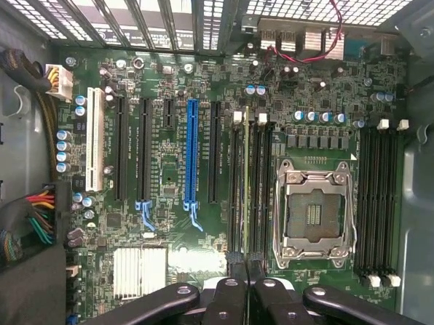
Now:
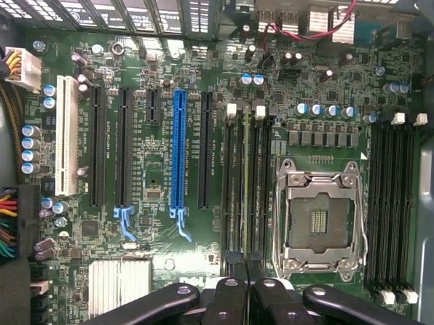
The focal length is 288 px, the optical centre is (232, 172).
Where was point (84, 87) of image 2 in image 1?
[110, 97]
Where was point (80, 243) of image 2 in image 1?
[105, 232]
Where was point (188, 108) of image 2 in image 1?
[200, 115]
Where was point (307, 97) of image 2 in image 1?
[303, 105]
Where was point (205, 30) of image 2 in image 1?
[215, 47]
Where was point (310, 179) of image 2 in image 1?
[306, 177]
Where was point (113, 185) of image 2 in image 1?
[134, 182]
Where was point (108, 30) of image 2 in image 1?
[130, 48]
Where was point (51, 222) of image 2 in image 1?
[80, 214]
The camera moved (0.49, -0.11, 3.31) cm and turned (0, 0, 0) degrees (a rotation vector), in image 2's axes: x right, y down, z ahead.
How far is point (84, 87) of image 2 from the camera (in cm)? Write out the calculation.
In image 1: (110, 97)
Lens distortion: small
With the camera's turn undone = (110, 97) rotated by (0, 0, 0) degrees = (110, 97)
Parallax in x = 110 − 84 = 26 px
Pixels from centre = 110 − 232 = -122 px
Depth = (focal length × move right − pixels from centre × move ahead) ÷ parallax = (288 × 0.49 − (-122) × 3.31) ÷ 26 = (141.12 − (-403.82)) ÷ 26 = 544.94 ÷ 26 = 21.0 cm
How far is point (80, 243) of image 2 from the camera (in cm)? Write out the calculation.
In image 1: (105, 232)
Lens distortion: small
With the camera's turn undone = (105, 232) rotated by (0, 0, 0) degrees = (105, 232)
Parallax in x = 105 − 80 = 25 px
Pixels from centre = 105 − 232 = -127 px
Depth = (focal length × move right − pixels from centre × move ahead) ÷ parallax = (288 × 0.49 − (-127) × 3.31) ÷ 25 = (141.12 − (-420.37)) ÷ 25 = 561.49 ÷ 25 = 22.5 cm
